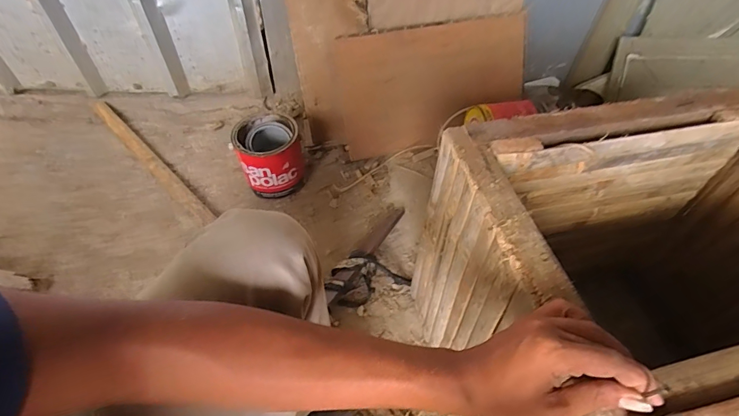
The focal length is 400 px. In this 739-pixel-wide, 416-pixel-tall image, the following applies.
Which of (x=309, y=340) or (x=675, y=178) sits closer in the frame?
(x=309, y=340)

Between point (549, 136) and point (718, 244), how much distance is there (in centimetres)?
42.3

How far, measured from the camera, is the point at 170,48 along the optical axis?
1133 millimetres

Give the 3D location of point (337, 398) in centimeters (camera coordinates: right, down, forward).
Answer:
(-2.3, 13.9, 29.6)

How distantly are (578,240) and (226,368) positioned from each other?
23.56 inches

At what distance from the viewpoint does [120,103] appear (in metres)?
1.23

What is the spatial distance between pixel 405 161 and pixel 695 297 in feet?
2.13

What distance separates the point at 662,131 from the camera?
51.3 cm

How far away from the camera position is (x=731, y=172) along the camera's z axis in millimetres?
624

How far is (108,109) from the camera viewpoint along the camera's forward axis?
1.20 meters

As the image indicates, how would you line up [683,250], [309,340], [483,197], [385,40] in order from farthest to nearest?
[385,40]
[683,250]
[483,197]
[309,340]

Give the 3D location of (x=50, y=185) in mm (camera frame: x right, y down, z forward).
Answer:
(-814, -58, 1032)

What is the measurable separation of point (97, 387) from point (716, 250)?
866 millimetres

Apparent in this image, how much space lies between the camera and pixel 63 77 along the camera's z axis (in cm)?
119.3

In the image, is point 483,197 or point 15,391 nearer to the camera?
point 15,391

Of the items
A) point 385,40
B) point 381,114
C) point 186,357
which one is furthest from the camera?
point 381,114

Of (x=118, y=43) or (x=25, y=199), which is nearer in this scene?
(x=25, y=199)

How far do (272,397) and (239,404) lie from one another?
0.90 inches

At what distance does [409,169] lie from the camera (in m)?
1.02

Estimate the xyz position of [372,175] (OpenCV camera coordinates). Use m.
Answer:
(0.008, -0.084, 1.047)

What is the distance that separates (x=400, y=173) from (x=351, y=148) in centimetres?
17.0

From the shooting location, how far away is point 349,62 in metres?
0.94

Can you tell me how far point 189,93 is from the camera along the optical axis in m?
1.23
